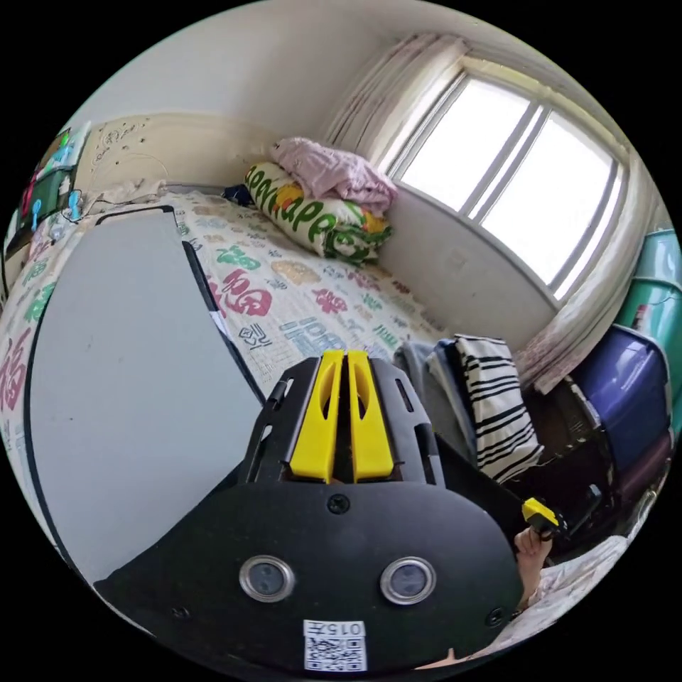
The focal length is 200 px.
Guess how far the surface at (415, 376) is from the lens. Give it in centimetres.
54.6 cm

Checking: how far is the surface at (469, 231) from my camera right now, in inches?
39.1 in

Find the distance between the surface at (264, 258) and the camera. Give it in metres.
0.769 m

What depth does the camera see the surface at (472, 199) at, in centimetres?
107.2 cm

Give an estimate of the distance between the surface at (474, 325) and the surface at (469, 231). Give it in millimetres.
616 mm

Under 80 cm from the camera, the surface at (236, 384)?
Yes

